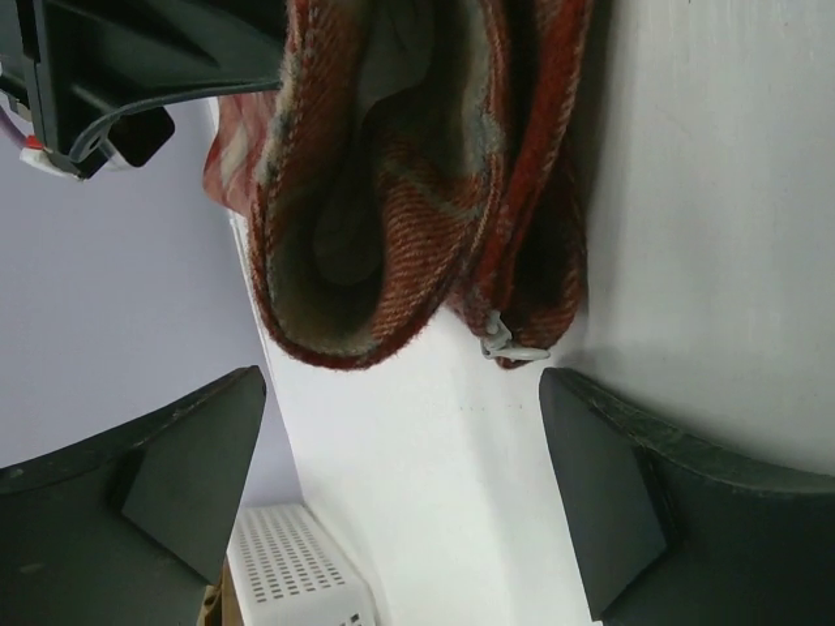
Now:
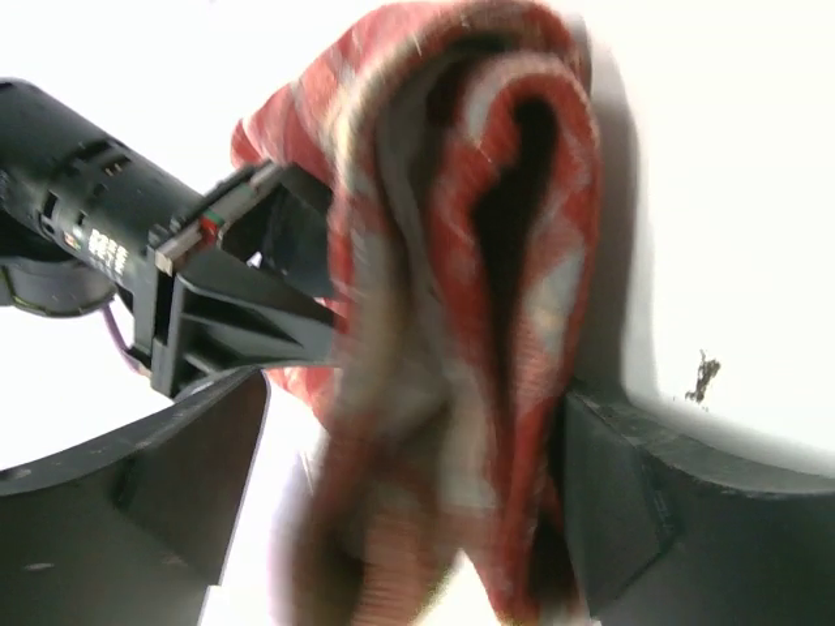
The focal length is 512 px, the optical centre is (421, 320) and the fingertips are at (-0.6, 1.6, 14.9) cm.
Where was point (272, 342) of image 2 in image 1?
[180, 62]
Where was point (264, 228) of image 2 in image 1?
out of view
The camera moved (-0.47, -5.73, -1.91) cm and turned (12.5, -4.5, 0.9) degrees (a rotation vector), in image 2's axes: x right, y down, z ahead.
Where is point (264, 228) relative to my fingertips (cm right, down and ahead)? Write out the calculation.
Same point in image 1: out of view, so can't triangulate
Depth by eye ≈ 23.8 cm
Right of the camera = (x − centre x) × depth ÷ focal length = (264 − 421) × 23.8 ÷ 512 = -7.3 cm
Down from the camera = (y − centre y) × depth ÷ focal length = (228 − 320) × 23.8 ÷ 512 = -4.3 cm
Offset = (right, down, depth) − fingertips = (-7.3, -4.3, 23.8) − (-0.6, 1.6, 14.9) = (-6.7, -5.9, 8.9) cm
Would the fingertips close on that exact spot? no
